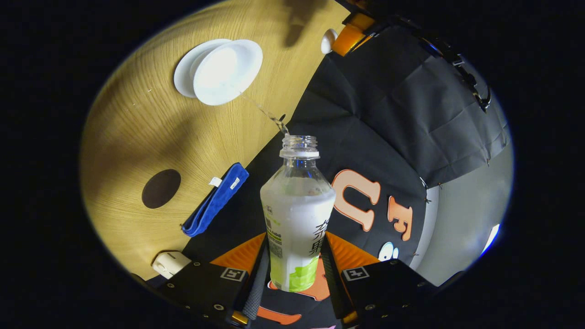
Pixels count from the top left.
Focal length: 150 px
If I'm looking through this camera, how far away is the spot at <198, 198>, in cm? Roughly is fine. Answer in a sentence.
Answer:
The camera sees the spot at <198, 198> at a depth of 32 centimetres.
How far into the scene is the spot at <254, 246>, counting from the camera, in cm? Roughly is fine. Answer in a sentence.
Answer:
In this image, the depth of the spot at <254, 246> is roughly 10 centimetres.
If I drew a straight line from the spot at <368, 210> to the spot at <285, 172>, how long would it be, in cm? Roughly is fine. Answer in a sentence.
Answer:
Measured point to point, the spot at <368, 210> and the spot at <285, 172> are 61 centimetres apart.
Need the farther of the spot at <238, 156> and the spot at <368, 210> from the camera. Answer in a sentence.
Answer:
Between the spot at <238, 156> and the spot at <368, 210>, the object deeper in the scene is the spot at <368, 210>.
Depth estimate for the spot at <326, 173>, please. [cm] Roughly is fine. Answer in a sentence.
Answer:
The spot at <326, 173> has a depth from the camera of 59 centimetres.
